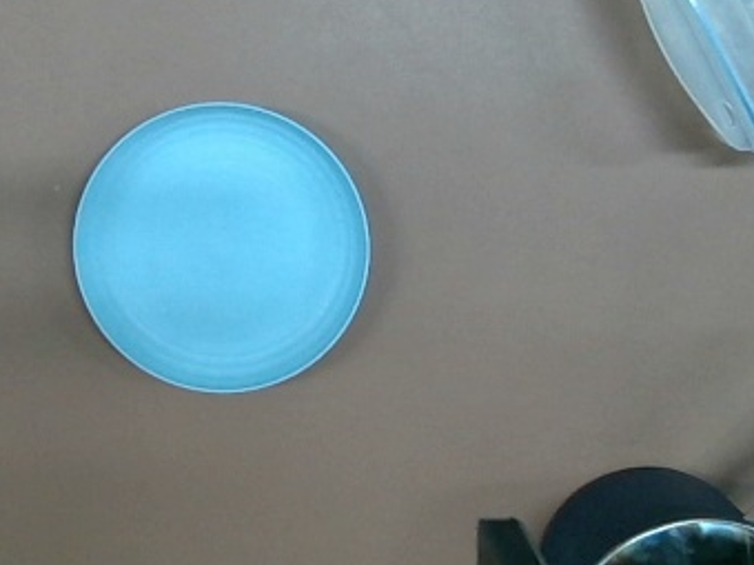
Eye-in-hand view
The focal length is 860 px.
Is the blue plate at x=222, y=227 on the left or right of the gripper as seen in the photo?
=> Left.
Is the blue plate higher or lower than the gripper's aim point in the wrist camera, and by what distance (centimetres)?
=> Up 0.5 cm.
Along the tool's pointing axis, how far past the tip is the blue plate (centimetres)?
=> 43.9 cm.
